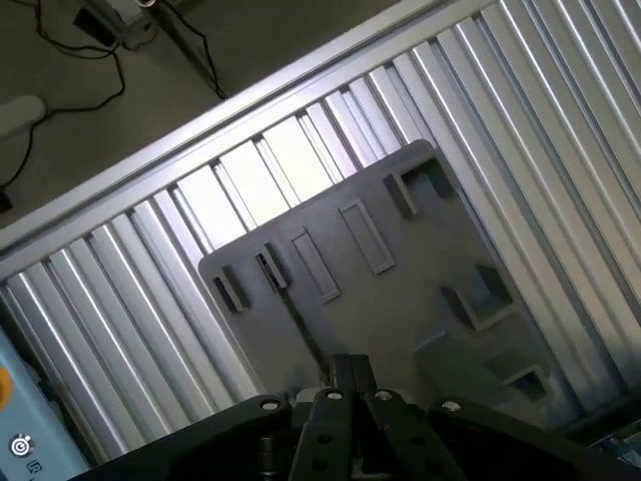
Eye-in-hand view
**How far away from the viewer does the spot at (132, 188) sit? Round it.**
12 in

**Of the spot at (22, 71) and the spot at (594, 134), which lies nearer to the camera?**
The spot at (594, 134)

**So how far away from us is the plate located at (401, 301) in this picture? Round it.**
12 in

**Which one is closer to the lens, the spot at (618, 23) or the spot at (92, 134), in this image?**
The spot at (618, 23)

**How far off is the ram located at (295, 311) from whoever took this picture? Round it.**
12 in

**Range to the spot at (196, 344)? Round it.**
13 in

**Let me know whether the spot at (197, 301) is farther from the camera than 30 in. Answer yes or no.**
No

